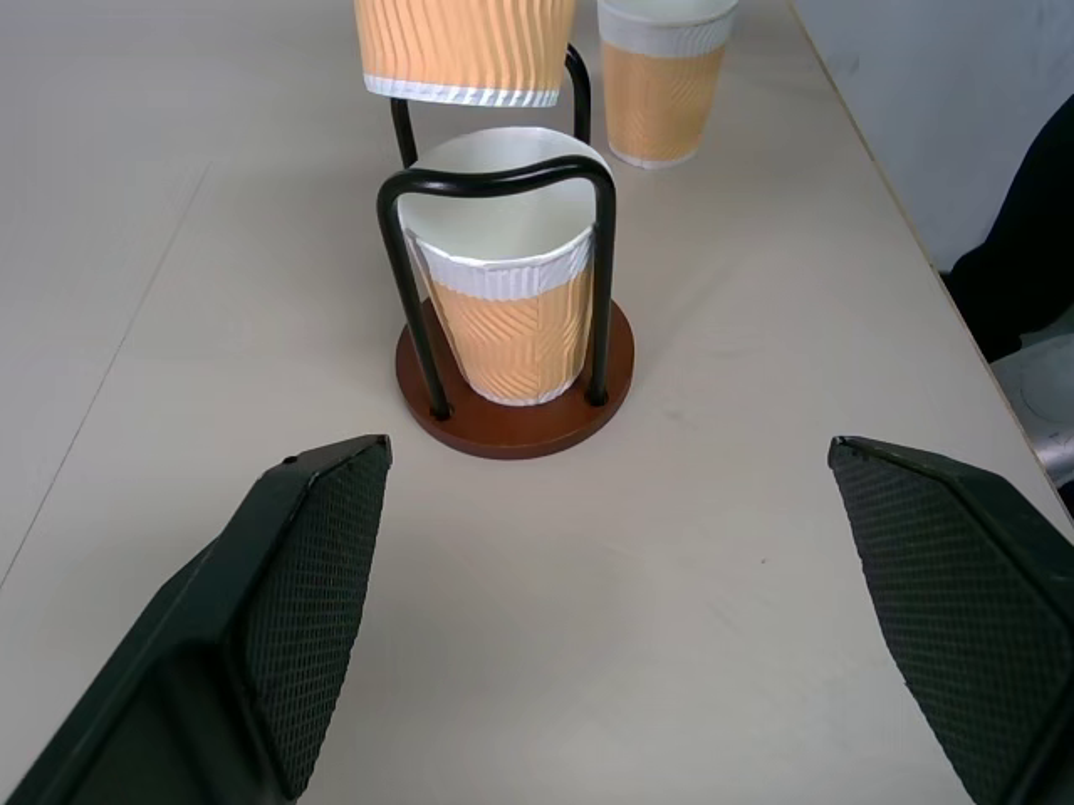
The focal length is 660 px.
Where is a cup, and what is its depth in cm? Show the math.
Location: (662, 42)
Edges: (604, 84), (715, 84)
Apparent size = 715 − 604 = 111 px
Real size ≈ 5.7 cm
Distance = focal length × real size ÷ apparent size = 660 × 5.7 ÷ 111 = 33.9 cm
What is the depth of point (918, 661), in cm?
8.1
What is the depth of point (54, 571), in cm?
24.7
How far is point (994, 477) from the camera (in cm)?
7.8
